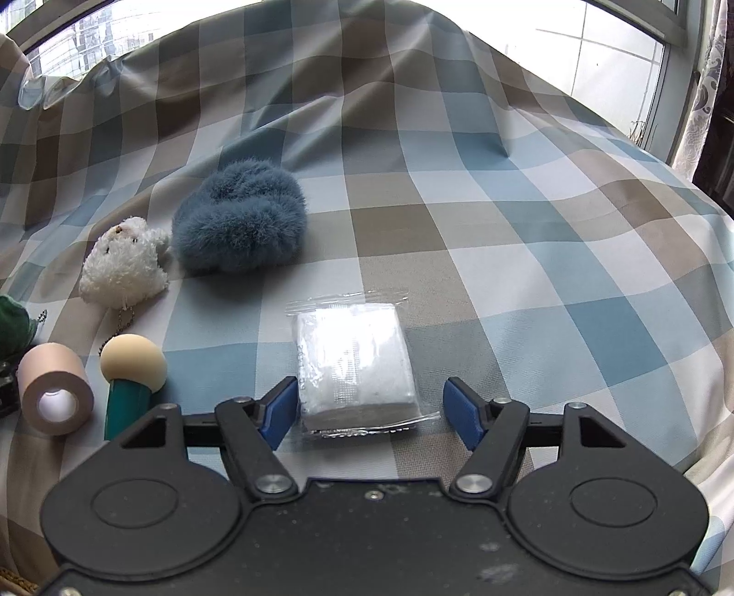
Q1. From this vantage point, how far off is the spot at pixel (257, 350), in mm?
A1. 172mm

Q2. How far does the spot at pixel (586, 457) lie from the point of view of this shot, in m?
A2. 0.061m

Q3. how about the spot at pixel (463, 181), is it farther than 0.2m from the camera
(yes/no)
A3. yes

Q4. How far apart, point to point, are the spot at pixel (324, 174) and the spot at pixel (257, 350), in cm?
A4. 19.9cm

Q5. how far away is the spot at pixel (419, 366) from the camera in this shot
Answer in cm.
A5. 16.7cm

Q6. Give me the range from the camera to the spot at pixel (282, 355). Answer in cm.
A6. 17.1cm

